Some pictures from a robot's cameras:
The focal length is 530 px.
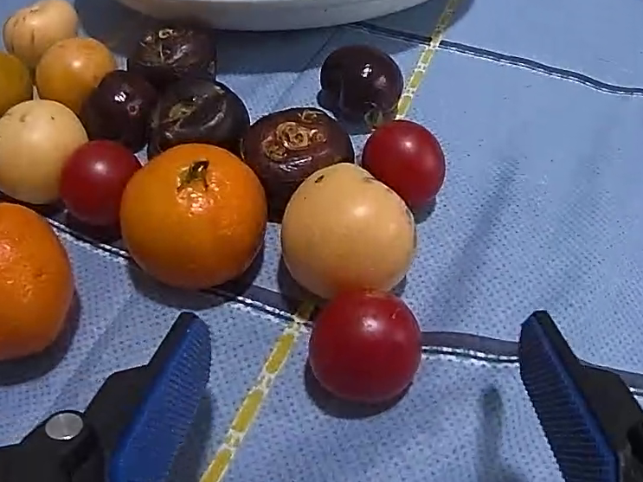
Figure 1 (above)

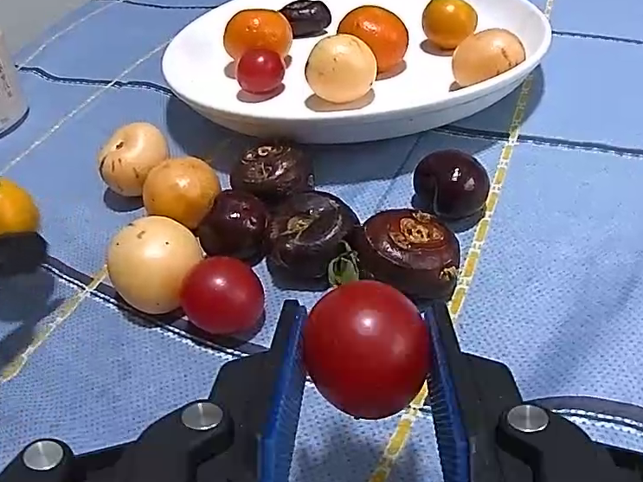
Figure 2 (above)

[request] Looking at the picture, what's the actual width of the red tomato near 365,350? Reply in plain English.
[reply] 3.0 centimetres, roughly.
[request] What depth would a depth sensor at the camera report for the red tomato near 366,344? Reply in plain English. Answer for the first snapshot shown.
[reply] Maybe 13.0 centimetres.
